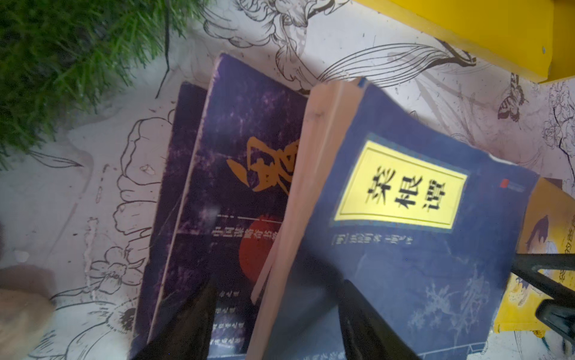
**Question:** Which border of the frame, right or left, lies furthest from the dark purple book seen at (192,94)?
**Answer:** right

**Question:** A gripper heading camera-right to come level with the dark purple book halts here. Which error is this, overshot or stopped short?
**Answer:** overshot

